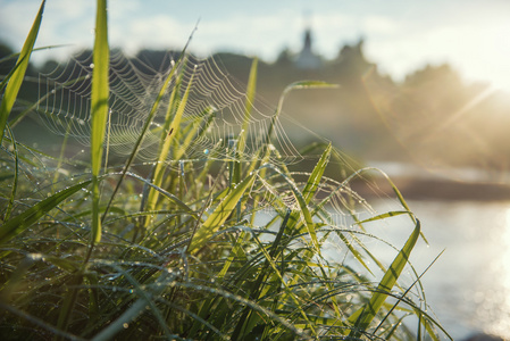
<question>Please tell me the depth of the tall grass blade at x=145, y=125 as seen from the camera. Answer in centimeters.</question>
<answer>70.7cm.</answer>
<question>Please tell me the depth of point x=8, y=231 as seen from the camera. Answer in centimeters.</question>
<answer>72.9cm.</answer>
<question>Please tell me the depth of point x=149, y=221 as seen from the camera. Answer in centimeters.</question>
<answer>87.4cm.</answer>
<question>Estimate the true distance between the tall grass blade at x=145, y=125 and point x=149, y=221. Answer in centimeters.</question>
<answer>20.5cm.</answer>
